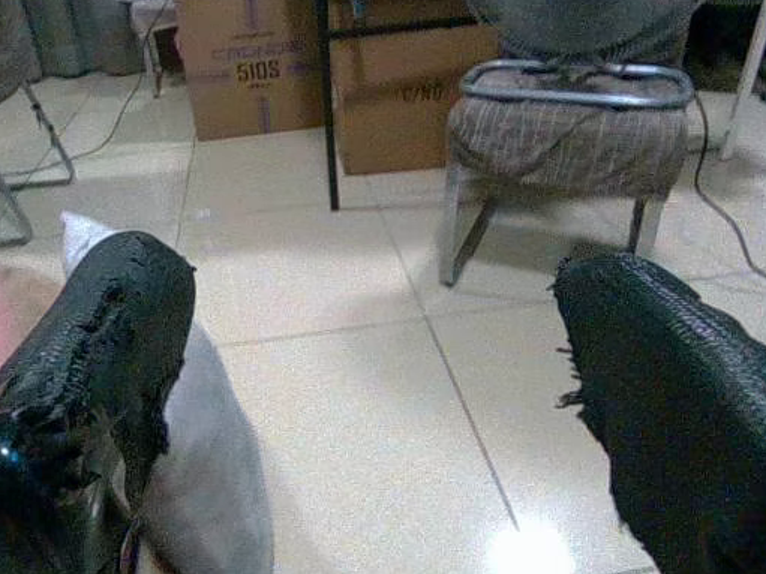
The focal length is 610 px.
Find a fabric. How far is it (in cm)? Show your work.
Pixel: (547, 146)
Endpoints: (449, 139), (684, 156)
Size in pixels = sqrt((684 - 449)**2 + (156 - 139)**2) = 236 px
Actual size ~ 38.4 cm
Depth = focal length * actual size / size in pixels = 610 * 38.4 / 236 = 99.3 cm
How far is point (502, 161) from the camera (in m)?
1.09
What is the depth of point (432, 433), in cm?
99.6
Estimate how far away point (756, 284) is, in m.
1.25
